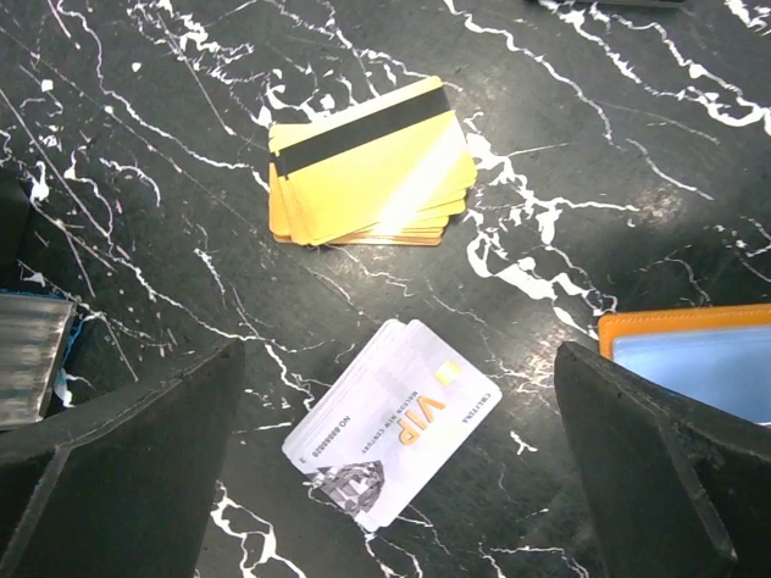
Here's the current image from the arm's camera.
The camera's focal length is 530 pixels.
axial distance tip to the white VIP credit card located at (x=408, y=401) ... 3.8 centimeters
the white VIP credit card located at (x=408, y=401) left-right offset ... right: 0.4 centimeters
